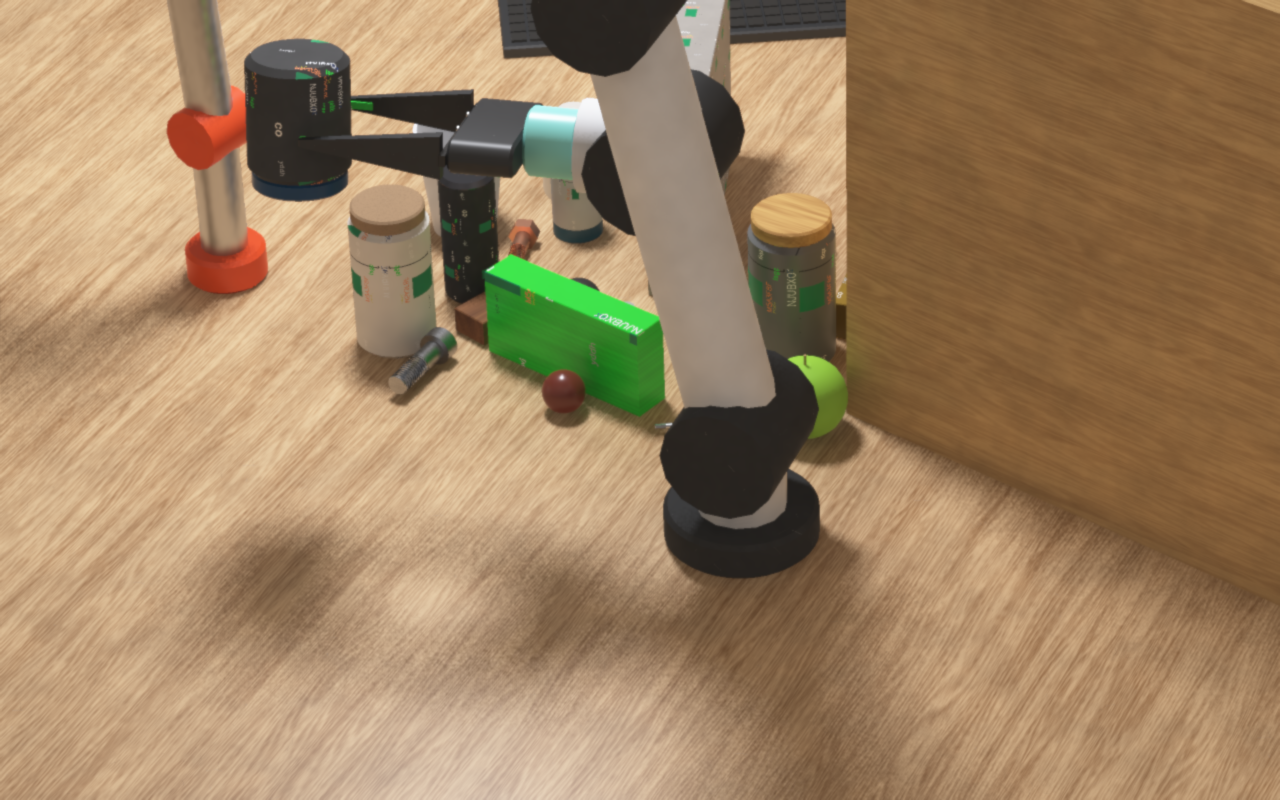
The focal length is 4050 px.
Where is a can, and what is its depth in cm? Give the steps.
Pixel: (467, 232)
Edge pixels: (441, 235), (497, 231)
Size in pixels = √((497 - 441)² + (235 - 231)²) = 56 px
Real size ≈ 5.2 cm
Distance = focal length · real size / size in pixels = 4050 · 5.2 / 56 = 376.1 cm
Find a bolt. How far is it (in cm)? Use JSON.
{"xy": [523, 237], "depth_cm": 388.0}
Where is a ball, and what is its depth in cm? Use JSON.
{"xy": [563, 391], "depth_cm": 364.3}
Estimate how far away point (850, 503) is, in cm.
354.2
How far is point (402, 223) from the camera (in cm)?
366.8
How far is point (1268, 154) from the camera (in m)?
3.184
